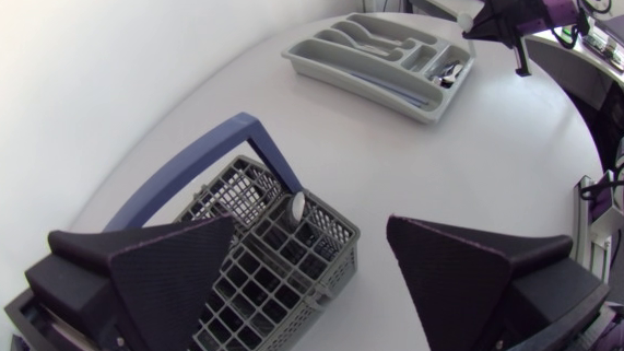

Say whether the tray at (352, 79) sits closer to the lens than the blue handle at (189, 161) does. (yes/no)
No.
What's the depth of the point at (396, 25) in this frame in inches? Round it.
21 inches.
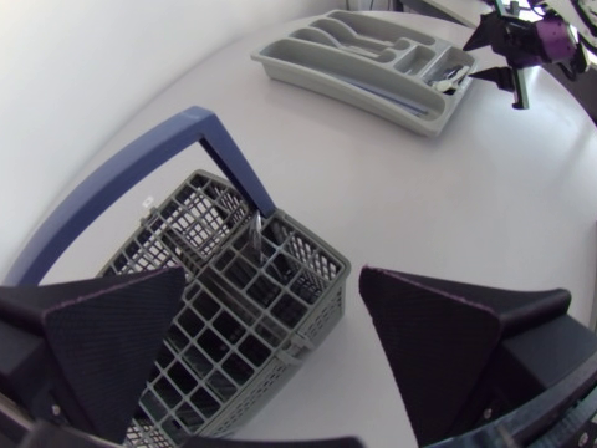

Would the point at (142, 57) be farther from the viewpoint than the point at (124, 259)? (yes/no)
Yes.
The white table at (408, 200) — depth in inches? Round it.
12 inches.
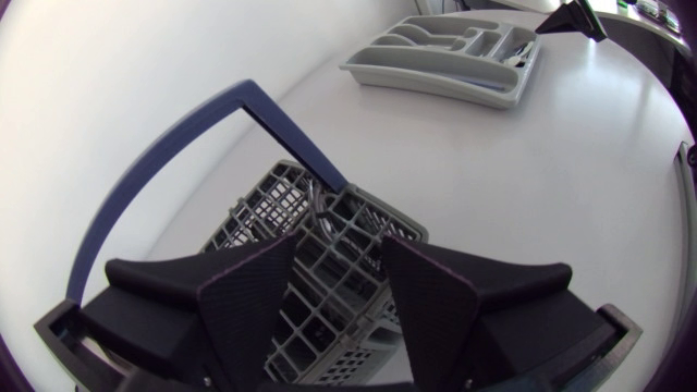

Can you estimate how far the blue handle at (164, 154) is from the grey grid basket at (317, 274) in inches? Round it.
4 inches.
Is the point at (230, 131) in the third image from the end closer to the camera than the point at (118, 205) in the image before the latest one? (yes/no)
Yes.
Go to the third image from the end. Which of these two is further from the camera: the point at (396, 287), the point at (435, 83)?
The point at (435, 83).
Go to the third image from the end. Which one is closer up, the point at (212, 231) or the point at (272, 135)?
The point at (212, 231).
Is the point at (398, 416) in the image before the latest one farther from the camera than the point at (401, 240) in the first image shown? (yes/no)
Yes.
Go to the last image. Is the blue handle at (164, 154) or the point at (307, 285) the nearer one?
The blue handle at (164, 154).
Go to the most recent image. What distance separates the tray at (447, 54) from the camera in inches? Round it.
14 inches.
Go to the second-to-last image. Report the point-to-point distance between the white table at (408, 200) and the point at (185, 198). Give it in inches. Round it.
9 inches.
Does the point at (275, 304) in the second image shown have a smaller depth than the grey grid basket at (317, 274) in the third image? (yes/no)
No.
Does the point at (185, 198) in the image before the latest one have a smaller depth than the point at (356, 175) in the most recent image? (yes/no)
Yes.
